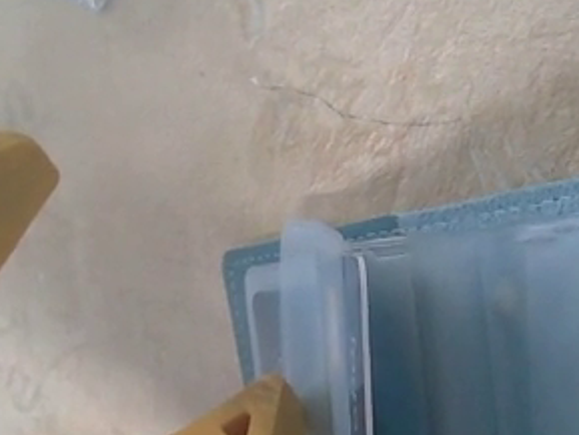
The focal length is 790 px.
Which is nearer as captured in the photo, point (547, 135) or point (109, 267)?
point (547, 135)

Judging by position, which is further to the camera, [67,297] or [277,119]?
[67,297]

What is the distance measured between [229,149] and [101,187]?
0.244 feet

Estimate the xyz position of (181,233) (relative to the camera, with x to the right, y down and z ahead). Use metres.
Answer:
(-0.026, 0.004, 0.194)

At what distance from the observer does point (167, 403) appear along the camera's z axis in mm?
216

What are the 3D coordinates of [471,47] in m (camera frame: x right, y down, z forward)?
(0.026, -0.024, 0.112)

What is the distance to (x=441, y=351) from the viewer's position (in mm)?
117

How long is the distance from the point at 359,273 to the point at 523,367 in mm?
32

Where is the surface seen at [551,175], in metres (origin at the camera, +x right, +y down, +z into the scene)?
(0.035, -0.005, 0.103)

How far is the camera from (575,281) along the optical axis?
9.6 cm

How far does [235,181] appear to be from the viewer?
0.558 ft

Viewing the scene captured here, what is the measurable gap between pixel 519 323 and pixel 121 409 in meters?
0.172

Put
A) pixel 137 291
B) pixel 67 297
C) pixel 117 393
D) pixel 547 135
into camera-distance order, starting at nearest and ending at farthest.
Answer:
pixel 547 135 → pixel 137 291 → pixel 117 393 → pixel 67 297

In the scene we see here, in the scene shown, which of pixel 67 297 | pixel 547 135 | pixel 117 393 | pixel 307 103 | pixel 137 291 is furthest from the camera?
pixel 67 297

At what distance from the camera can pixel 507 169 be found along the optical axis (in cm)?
10.9

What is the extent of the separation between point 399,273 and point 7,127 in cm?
21.5

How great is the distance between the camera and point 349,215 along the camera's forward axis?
13.9cm

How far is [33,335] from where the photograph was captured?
1.025 feet

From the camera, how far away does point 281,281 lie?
0.477ft

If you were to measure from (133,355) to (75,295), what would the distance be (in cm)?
4.4

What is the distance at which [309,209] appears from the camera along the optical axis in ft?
0.488

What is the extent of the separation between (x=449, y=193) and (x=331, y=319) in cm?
2.8

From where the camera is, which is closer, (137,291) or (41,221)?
(137,291)
